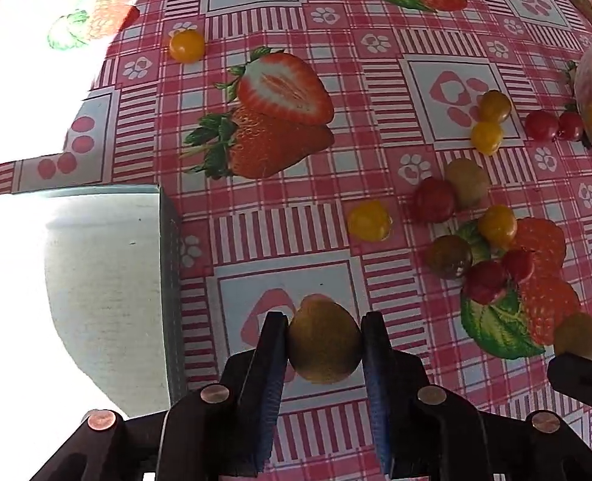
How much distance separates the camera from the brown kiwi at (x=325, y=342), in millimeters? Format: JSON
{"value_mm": 108}
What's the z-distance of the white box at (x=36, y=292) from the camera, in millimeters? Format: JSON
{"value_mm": 166}
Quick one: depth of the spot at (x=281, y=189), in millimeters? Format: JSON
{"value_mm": 188}
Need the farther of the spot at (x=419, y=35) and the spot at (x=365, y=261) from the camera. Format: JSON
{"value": "spot at (x=419, y=35)"}
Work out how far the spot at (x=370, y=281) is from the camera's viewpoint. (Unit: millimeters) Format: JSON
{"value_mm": 179}
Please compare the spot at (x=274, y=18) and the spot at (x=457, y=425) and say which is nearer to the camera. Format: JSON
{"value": "spot at (x=457, y=425)"}
